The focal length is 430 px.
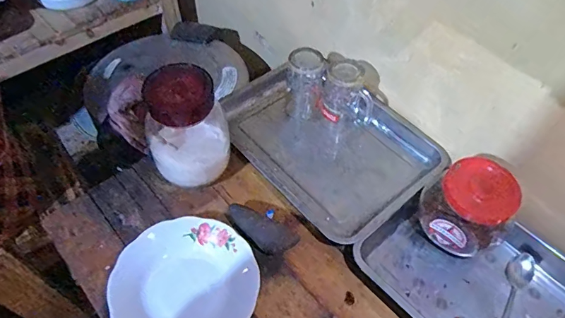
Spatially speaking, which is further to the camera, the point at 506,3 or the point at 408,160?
the point at 408,160

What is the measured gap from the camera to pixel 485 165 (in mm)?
607

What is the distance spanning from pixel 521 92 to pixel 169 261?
22.41 inches

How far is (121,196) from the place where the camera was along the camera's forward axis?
0.74m

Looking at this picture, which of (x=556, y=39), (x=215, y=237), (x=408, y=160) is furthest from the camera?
(x=408, y=160)

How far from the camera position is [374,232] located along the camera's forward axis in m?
0.70

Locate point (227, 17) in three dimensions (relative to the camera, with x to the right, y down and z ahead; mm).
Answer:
(-153, -395, 1190)

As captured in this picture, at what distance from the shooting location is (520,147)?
62.2 centimetres

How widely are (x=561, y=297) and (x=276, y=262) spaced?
441mm

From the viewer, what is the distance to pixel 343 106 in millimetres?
796

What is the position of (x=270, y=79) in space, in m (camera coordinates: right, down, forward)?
(-0.025, -0.164, 0.879)

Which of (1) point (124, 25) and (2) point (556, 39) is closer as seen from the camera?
(2) point (556, 39)

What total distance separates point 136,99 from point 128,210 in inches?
8.49

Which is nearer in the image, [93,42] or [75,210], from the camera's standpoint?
[75,210]

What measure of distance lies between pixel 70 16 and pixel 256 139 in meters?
0.72

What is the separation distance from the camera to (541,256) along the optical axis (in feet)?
2.34

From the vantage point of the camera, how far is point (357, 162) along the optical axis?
81.2cm

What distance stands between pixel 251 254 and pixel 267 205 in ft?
0.38

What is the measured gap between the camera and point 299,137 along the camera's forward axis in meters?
0.84

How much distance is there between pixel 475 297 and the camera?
645 millimetres

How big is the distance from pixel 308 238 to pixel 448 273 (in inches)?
8.84

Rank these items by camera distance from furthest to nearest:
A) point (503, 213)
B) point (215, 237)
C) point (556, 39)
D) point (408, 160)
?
point (408, 160) → point (215, 237) → point (503, 213) → point (556, 39)

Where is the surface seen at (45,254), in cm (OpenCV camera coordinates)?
(-51.6, 20.7, 92.9)
